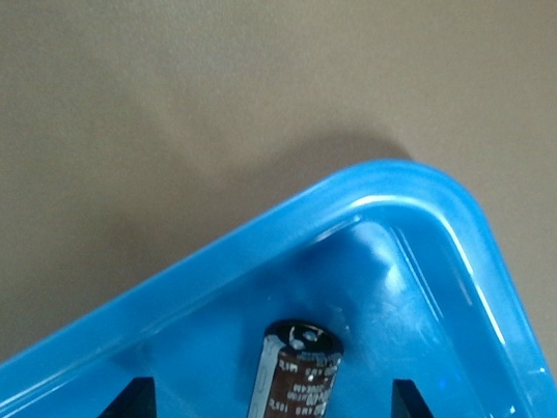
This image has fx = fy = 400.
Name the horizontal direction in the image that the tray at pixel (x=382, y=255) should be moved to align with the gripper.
Left.
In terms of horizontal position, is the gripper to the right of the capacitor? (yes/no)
No.
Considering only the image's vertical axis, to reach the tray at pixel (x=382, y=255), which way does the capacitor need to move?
Up.
